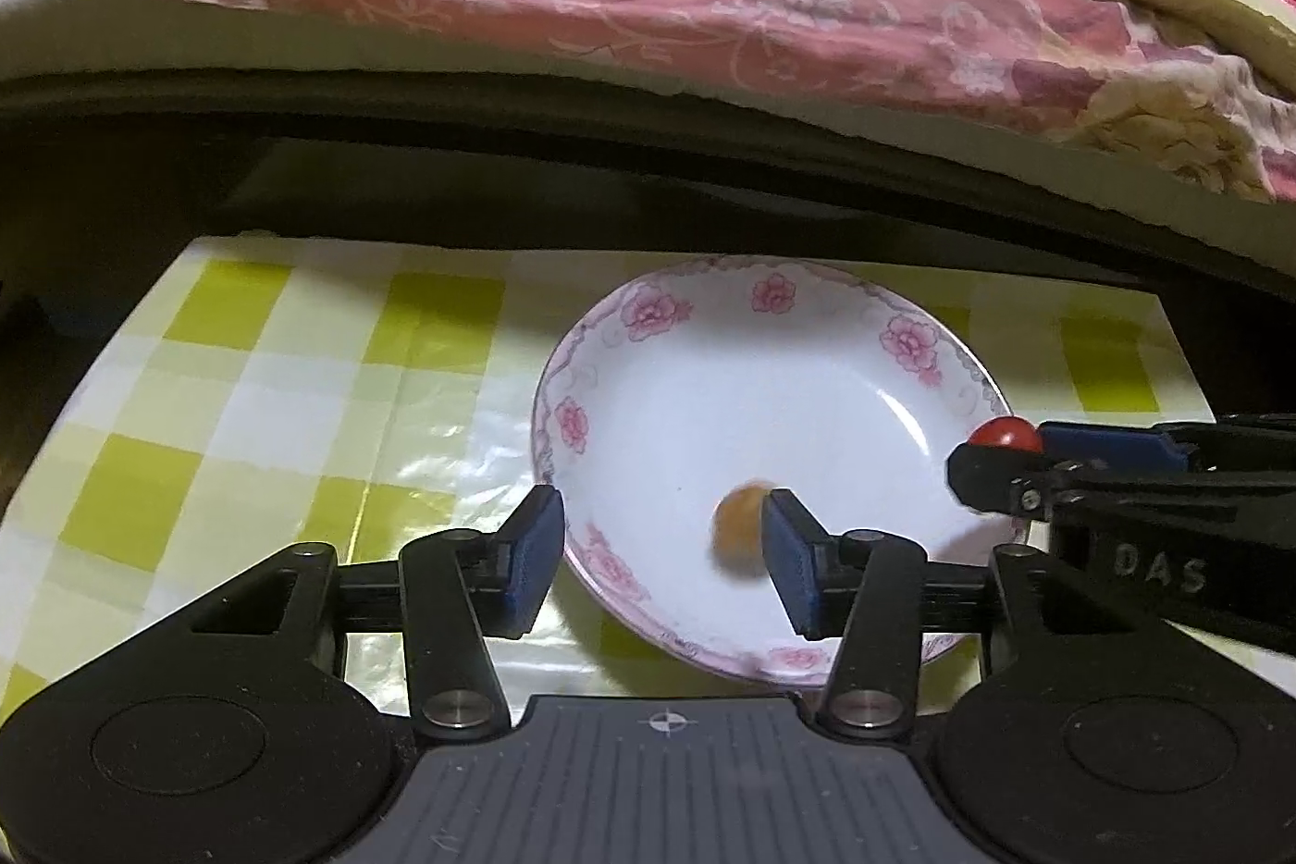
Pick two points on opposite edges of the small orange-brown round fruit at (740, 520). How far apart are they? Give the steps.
Physical size ≈ 3.2 cm
Endpoints: (736, 577), (743, 484)
Size in the image = √((743 − 736)² + (577 − 484)²) = 93 px
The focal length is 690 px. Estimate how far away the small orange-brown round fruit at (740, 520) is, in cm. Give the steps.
Depth = focal length × physical size / size in the image = 690 × 3.2 / 93 = 23.7 cm
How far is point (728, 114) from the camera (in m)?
0.29
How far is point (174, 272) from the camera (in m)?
0.29
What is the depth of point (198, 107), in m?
0.29
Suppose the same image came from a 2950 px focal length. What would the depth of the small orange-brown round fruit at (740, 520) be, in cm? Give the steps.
Depth = focal length × physical size / size in the image = 2950 × 3.2 / 93 = 101.5 cm
